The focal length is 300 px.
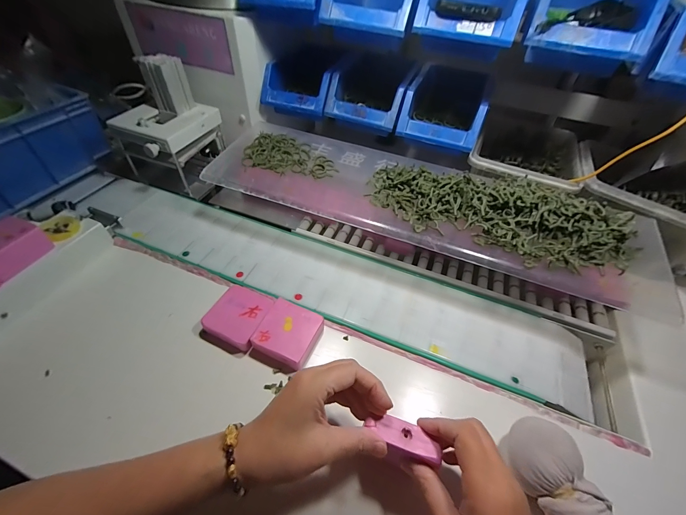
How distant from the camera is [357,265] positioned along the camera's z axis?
1.495ft

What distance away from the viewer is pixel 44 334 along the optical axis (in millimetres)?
400

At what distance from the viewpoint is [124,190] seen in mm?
541

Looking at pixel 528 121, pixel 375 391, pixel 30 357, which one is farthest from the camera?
pixel 528 121

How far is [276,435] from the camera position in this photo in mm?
225

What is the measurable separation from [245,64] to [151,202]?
0.930 ft

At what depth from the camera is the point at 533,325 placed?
0.401 m

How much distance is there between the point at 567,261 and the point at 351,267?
0.267 metres

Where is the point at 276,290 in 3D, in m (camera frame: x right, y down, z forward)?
(-0.092, 0.046, 0.420)

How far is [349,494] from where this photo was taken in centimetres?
28.4

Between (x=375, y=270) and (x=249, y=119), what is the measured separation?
372mm

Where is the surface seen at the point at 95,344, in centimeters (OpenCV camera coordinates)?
(-37.5, 13.1, 45.7)

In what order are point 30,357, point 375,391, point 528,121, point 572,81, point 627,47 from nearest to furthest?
point 375,391, point 627,47, point 30,357, point 572,81, point 528,121

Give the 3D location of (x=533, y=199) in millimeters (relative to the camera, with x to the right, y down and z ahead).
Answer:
(227, -69, 358)

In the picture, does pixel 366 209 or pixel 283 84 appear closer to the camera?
pixel 366 209

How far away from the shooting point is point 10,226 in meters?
0.356

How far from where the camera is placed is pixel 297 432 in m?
0.227

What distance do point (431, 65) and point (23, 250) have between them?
65.7 cm

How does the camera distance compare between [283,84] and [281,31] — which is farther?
[283,84]

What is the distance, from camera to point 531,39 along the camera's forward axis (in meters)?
0.345

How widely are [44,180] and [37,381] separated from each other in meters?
0.330

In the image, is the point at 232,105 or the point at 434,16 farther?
the point at 232,105

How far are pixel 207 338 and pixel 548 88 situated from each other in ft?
2.158
